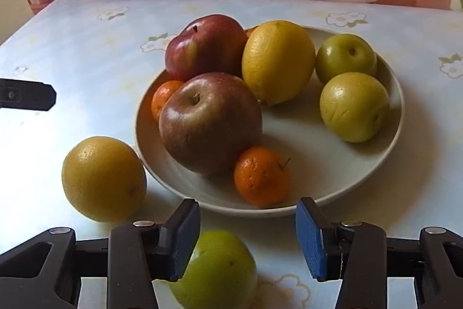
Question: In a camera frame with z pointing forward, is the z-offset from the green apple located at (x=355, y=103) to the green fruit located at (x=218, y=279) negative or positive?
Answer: Negative

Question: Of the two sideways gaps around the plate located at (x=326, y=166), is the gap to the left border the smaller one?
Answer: No

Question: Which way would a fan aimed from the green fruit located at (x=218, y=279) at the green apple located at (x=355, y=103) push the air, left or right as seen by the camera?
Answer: Right

